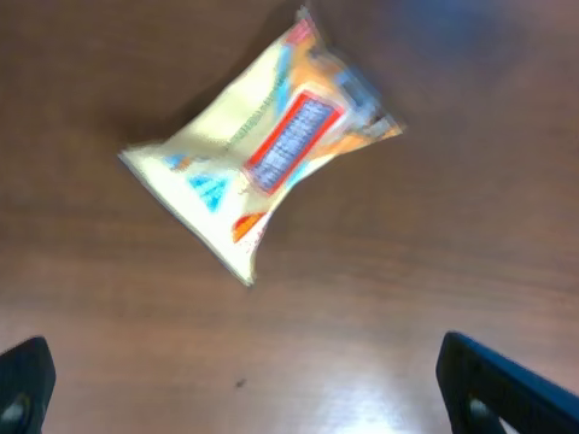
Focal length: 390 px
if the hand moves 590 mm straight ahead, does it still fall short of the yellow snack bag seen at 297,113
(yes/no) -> No
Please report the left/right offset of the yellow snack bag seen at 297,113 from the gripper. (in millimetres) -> right 38
